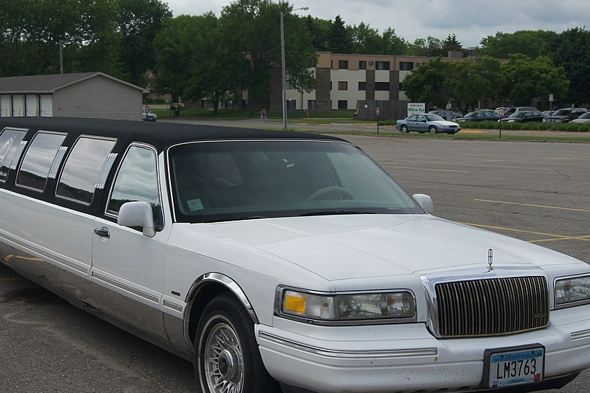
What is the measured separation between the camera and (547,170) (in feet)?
82.6

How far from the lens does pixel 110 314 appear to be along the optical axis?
6.02m

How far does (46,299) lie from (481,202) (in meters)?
10.2

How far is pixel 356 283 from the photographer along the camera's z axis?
14.0 feet

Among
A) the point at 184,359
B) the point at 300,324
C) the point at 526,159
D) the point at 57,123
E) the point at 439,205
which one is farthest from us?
the point at 526,159

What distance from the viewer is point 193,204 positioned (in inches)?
217

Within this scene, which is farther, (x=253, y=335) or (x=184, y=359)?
(x=184, y=359)

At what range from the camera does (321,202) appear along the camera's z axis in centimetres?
586

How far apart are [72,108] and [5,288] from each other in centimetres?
6521

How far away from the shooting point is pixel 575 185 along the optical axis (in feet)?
66.6

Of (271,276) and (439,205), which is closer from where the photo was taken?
(271,276)

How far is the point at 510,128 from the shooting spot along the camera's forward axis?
205 ft

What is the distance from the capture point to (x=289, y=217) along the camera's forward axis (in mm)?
5516

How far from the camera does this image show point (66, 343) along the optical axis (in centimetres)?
659

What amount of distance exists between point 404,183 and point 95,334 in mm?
14556

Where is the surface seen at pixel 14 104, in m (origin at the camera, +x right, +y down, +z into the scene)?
(-23.09, -7.56, 72.99)

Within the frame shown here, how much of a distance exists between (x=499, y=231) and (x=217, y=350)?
8429 mm

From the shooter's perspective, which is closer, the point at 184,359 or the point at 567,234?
the point at 184,359

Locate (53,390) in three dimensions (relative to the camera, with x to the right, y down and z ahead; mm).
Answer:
(-1487, 1194, 5456)

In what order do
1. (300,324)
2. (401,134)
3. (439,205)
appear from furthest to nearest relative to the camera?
(401,134) → (439,205) → (300,324)

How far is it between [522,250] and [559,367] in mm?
779

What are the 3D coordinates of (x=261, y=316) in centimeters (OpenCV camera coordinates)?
(-17, 60, 446)

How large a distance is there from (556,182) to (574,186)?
116 centimetres
